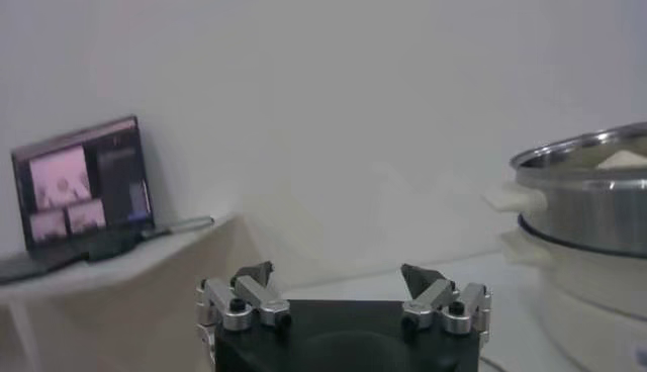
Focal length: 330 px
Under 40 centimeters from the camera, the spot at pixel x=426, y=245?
no
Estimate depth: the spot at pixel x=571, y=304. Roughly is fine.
The spot at pixel x=571, y=304 sits about 34 centimeters away.
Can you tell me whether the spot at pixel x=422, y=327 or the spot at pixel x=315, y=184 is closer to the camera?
The spot at pixel x=422, y=327 sits closer.
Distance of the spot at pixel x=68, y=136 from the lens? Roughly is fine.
The spot at pixel x=68, y=136 sits about 78 centimeters away.
